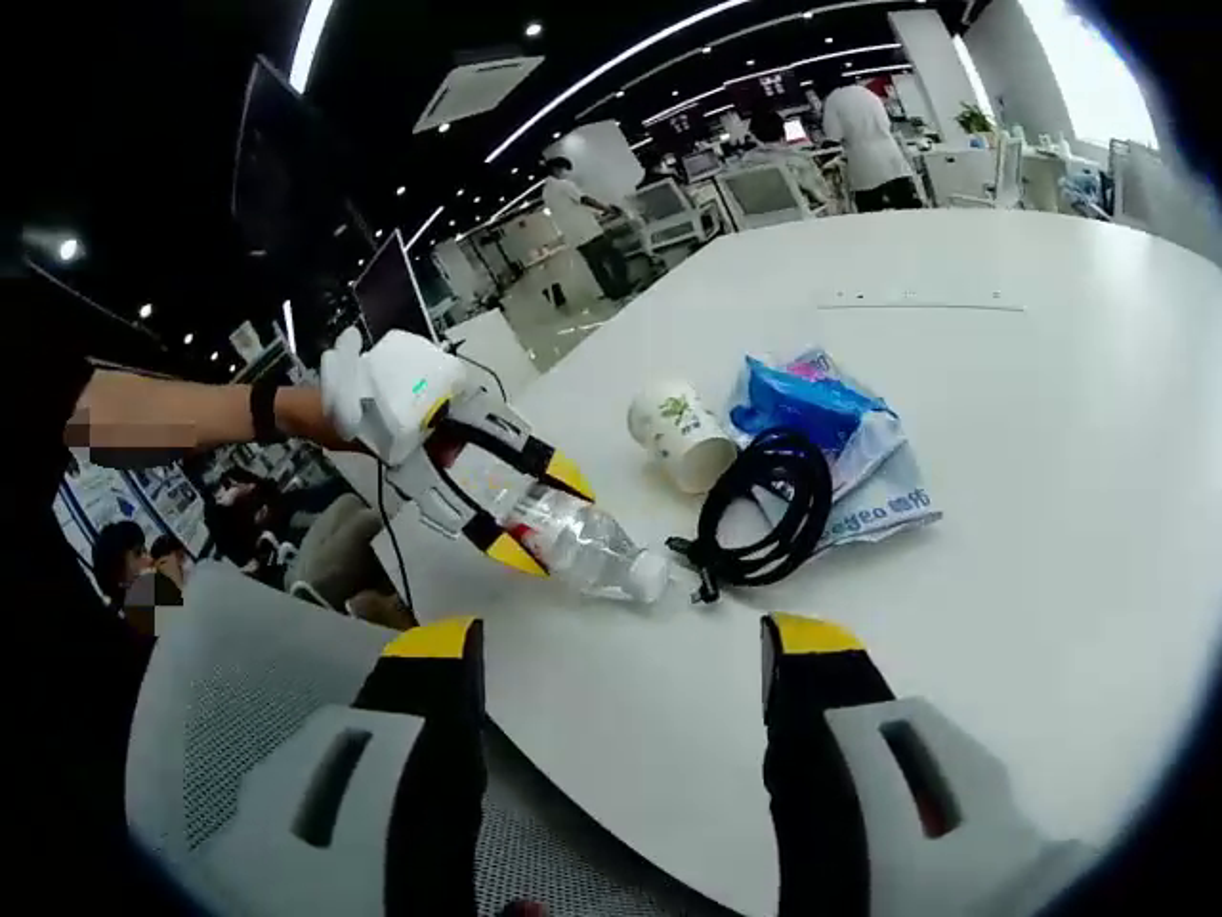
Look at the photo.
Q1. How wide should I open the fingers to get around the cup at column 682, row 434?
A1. about 5.7 cm

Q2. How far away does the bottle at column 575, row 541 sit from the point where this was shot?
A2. about 25.0 cm

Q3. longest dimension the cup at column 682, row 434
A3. about 9.3 cm

